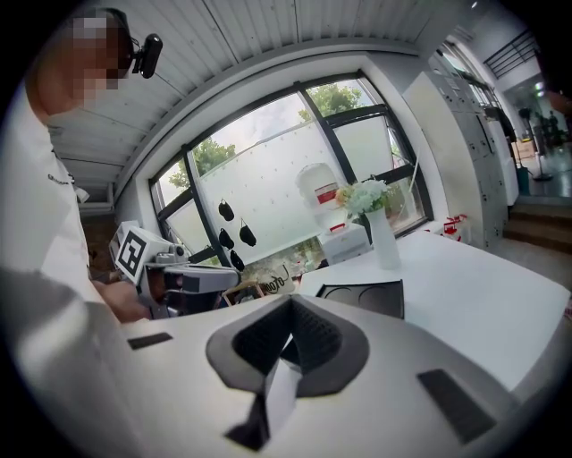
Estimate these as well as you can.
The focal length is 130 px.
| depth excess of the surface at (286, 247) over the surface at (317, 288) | 3.2 ft. |
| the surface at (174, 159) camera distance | 4.9 ft. |
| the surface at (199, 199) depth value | 4.8 ft. |
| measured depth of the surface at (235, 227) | 5.1 ft. |
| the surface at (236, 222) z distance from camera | 5.1 ft. |
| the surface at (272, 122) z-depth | 4.5 ft. |
